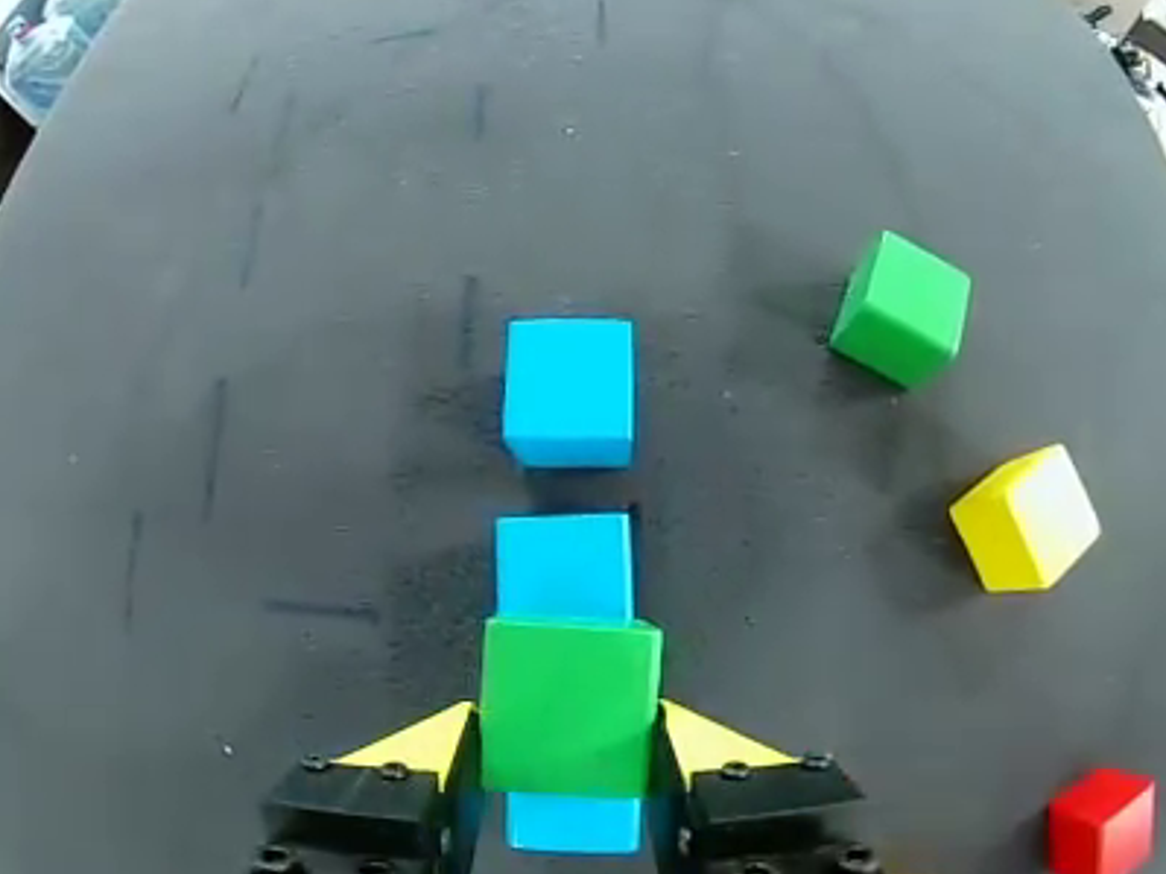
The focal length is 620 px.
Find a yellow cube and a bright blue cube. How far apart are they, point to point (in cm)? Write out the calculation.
Yellow cube: pixel (1024, 521), depth ≈ 12.7 cm
Bright blue cube: pixel (571, 399), depth ≈ 14.1 cm
Offset in the image plane ≈ 12.2 cm
Depth offset = 14.1 − 12.7 = 1.4 cm
Total distance = √(offset in the image plane² + depth offset²) = √(12.2² + 1.4²) = 12.3 cm
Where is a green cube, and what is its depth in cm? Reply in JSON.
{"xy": [571, 685], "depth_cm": 9.7}
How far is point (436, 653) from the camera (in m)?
0.160
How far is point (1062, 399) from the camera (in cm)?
16.4
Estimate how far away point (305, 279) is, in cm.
18.7
